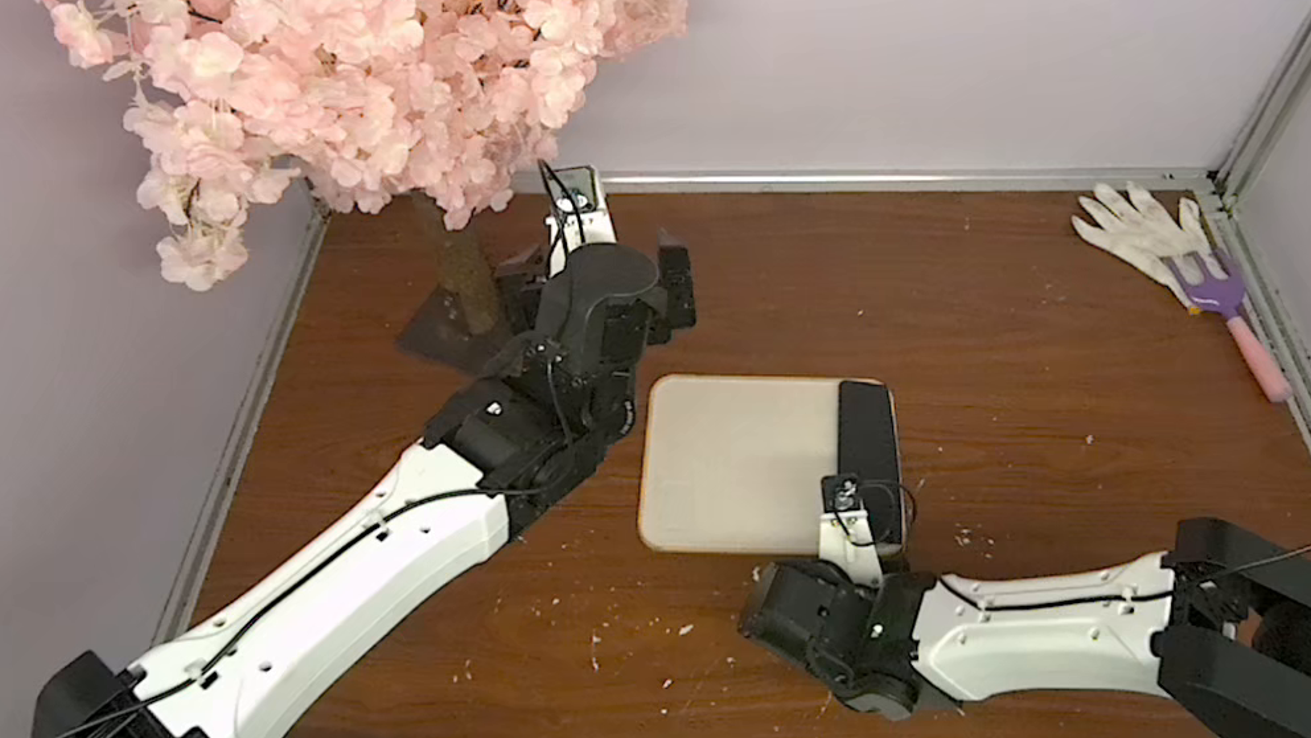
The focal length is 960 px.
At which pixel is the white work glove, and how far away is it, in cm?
(1131, 230), 117.9 cm
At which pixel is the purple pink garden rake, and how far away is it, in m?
(1221, 291), 1.111 m
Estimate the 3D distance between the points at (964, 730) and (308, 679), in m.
0.581
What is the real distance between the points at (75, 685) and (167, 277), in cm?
43.2
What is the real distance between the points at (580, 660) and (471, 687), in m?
0.098
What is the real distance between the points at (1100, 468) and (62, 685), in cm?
87.5
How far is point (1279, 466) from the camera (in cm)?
98.4
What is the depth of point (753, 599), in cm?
69.0
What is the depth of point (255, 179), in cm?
70.1
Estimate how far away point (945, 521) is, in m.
0.941
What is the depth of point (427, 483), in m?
0.515
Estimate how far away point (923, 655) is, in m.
0.596
